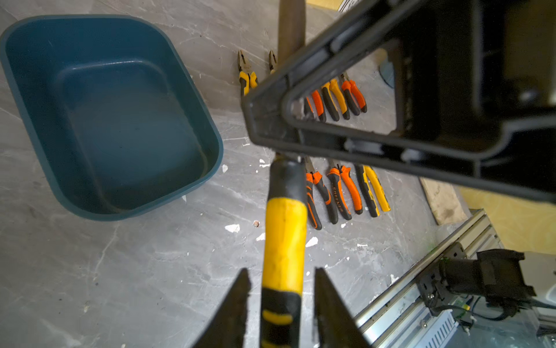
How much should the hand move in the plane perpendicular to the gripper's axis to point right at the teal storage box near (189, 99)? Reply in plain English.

The sideways and vertical offset from the gripper's axis to the teal storage box near (189, 99) is 13.3 cm to the left and 4.4 cm up.

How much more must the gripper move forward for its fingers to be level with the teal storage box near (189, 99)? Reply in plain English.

The fingertips would draw level with the teal storage box near (189, 99) after a forward move of 23.8 cm.

